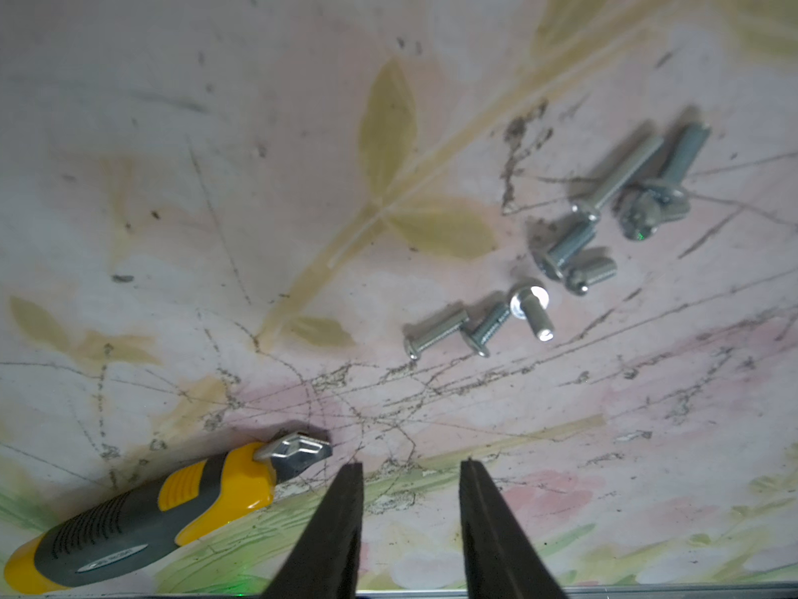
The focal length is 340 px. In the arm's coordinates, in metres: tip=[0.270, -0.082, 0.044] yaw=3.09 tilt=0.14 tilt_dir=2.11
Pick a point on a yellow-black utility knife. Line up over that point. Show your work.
Yellow-black utility knife: pixel (130, 531)
Where the gripper would land: (405, 385)
Error right in the image ≈ -0.110 m
Error up in the image ≈ -0.050 m
Image right, in the arm's axes = (cos(yaw), sin(yaw)) = (cos(3.09), sin(3.09)) = (-0.999, 0.052)
Image up, in the arm's axes = (-sin(yaw), cos(yaw)) = (-0.052, -0.999)
Move = error right × image right + error up × image up = -0.110 × (-0.999, 0.052) + (-0.050) × (-0.052, -0.999) = (0.112, 0.044) m
Goal = tip + move = (0.270, -0.082) + (0.112, 0.044) = (0.382, -0.038) m
Distance to move = √(0.112² + 0.044²) = 0.120 m
Lined up to begin with (within 0.02 m)? 0.120 ≥ 0.02, so no
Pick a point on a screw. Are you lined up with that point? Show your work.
Screw: pixel (449, 325)
Where the gripper would land: (405, 385)
Error right in the image ≈ 0.014 m
Error up in the image ≈ 0.028 m
Image right, in the arm's axes = (cos(yaw), sin(yaw)) = (cos(3.09), sin(3.09)) = (-0.999, 0.052)
Image up, in the arm's axes = (-sin(yaw), cos(yaw)) = (-0.052, -0.999)
Move = error right × image right + error up × image up = 0.014 × (-0.999, 0.052) + 0.028 × (-0.052, -0.999) = (-0.015, -0.027) m
Goal = tip + move = (0.270, -0.082) + (-0.015, -0.027) = (0.255, -0.109) m
Distance to move = √((-0.015)² + (-0.027)²) = 0.031 m
Lined up (within 0.02 m)? 0.031 ≥ 0.02, so no
